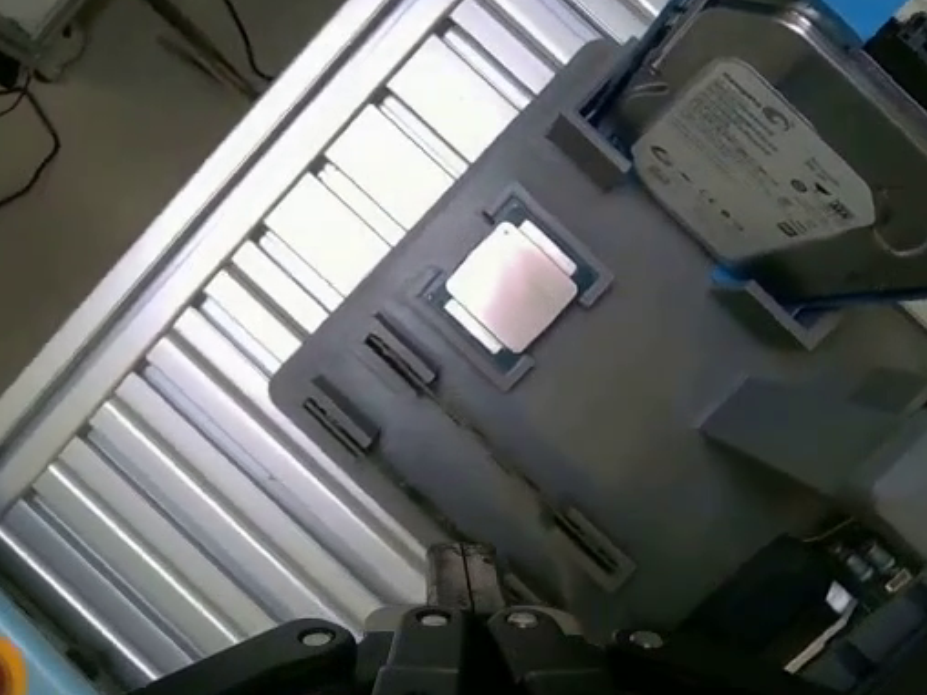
> The square silver processor: how wide?
Options: 356 millimeters | 88 millimeters | 177 millimeters | 44 millimeters
44 millimeters
> Give me the range from the camera to the square silver processor.
Options: 287 millimeters | 80 millimeters | 151 millimeters
287 millimeters
